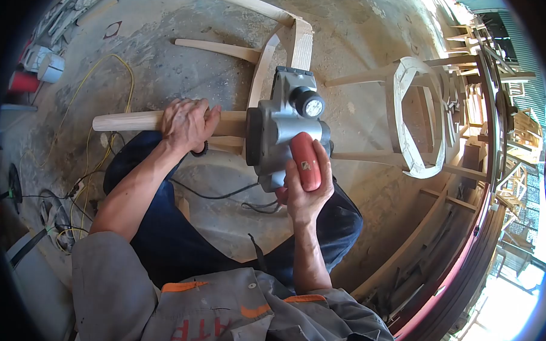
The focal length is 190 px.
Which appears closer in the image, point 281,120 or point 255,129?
point 281,120

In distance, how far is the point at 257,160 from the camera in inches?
14.24

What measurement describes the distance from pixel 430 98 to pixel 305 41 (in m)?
1.02

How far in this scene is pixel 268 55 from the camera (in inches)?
25.74

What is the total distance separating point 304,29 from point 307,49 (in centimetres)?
6.5

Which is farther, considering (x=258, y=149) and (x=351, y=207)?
(x=351, y=207)

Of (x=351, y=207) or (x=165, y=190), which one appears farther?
(x=351, y=207)

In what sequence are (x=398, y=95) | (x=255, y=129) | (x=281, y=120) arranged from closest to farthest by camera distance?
(x=281, y=120) → (x=255, y=129) → (x=398, y=95)

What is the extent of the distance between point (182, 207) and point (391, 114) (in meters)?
0.88

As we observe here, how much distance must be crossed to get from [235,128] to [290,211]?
0.21 m

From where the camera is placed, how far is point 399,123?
497 mm

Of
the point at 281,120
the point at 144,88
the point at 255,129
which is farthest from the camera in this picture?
the point at 144,88

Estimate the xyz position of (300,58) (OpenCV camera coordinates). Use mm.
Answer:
(58, -240, 342)

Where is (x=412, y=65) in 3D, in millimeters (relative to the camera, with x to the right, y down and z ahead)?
(550, -425, 485)

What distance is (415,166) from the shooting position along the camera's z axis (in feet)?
1.86

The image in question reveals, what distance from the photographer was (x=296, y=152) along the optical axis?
11.78 inches

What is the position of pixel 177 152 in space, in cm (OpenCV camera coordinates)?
(-17.0, -3.4, 30.0)

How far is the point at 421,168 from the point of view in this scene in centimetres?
58.2

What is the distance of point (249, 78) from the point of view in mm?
778

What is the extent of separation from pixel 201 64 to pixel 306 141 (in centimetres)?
70.5

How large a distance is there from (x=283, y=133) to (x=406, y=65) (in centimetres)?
61.6

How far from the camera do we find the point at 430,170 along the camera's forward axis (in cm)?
61.0

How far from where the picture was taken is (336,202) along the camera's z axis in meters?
0.57
